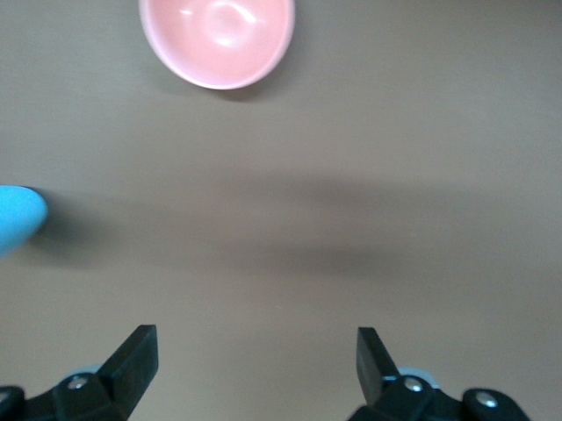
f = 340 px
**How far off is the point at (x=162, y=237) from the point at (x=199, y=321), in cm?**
Just about 12.5 cm.

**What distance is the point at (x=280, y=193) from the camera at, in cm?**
41.4 cm from the camera.

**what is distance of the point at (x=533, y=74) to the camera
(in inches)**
Somewhere near 15.6 in.

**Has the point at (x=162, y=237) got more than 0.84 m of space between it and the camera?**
No

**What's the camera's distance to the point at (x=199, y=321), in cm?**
45.2 cm, roughly.

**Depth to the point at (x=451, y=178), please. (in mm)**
Roughly 423 mm from the viewpoint.

